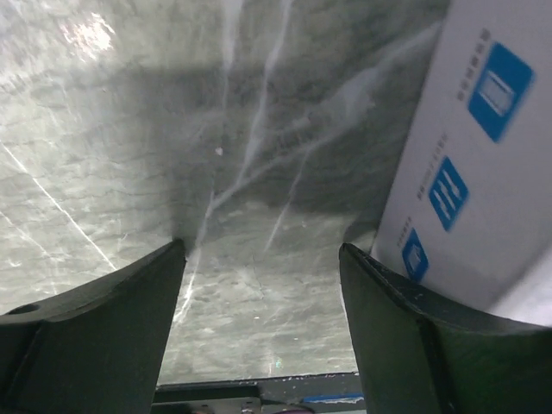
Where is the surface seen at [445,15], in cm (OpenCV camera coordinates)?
(4.5, -5.1, 8.7)

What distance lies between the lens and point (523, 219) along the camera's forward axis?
67mm

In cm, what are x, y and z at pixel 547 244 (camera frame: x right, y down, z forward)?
(5.1, 0.7, 6.2)

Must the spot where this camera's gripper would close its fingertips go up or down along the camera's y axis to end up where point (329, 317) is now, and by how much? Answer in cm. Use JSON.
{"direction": "down", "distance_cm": 5.1}

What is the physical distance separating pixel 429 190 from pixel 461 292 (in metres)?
0.031

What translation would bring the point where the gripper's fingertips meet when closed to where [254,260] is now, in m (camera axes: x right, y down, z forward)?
(-0.004, 0.007, 0.013)

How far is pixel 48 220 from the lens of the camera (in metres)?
0.134

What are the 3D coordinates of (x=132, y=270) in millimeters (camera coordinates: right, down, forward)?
(-45, 19, 105)

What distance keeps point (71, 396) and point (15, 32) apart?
88 millimetres

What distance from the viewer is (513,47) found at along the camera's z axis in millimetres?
67

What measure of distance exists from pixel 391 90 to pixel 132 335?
10.5 cm

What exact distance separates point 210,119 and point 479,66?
7.3cm

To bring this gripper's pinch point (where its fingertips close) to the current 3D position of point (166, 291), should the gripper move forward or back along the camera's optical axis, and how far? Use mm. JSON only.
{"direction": "back", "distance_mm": 23}

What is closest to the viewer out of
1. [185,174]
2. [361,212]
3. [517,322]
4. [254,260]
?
[517,322]

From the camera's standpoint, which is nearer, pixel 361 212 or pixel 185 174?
pixel 185 174

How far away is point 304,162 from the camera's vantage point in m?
0.120

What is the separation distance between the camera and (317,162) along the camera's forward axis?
4.75 inches

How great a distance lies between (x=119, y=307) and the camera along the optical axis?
8.8 cm

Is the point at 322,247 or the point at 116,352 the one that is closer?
the point at 116,352

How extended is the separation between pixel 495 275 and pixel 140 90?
4.10 inches

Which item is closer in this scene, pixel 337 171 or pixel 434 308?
pixel 434 308

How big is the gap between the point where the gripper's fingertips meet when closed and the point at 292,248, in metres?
0.016

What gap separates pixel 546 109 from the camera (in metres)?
0.060

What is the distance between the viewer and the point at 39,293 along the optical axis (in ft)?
0.567

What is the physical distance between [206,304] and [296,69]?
0.142m

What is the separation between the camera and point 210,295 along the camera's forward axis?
0.605ft

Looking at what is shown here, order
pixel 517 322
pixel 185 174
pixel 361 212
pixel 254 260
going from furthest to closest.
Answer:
pixel 254 260 > pixel 361 212 > pixel 185 174 > pixel 517 322
